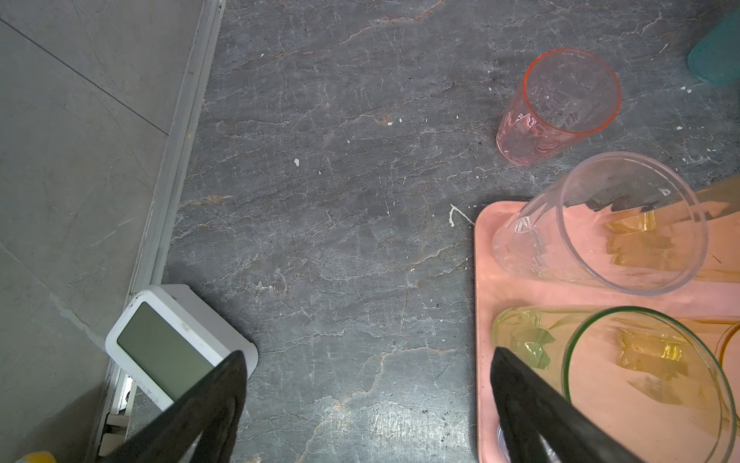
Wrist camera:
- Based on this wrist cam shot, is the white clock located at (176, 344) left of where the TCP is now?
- yes
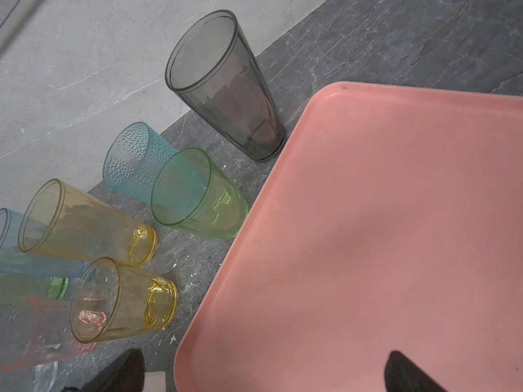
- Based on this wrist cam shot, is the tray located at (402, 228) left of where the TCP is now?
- no
